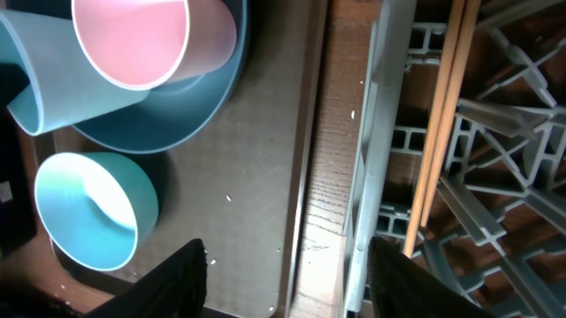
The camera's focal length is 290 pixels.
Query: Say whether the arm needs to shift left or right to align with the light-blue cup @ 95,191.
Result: Left.
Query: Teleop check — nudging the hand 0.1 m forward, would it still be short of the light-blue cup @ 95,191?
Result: Yes.
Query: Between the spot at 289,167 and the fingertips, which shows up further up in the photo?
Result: The spot at 289,167.
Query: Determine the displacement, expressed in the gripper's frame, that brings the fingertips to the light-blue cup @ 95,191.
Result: Left: 0.205 m; down: 0.093 m; forward: 0.197 m.
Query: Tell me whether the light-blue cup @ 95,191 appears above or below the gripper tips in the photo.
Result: Above.
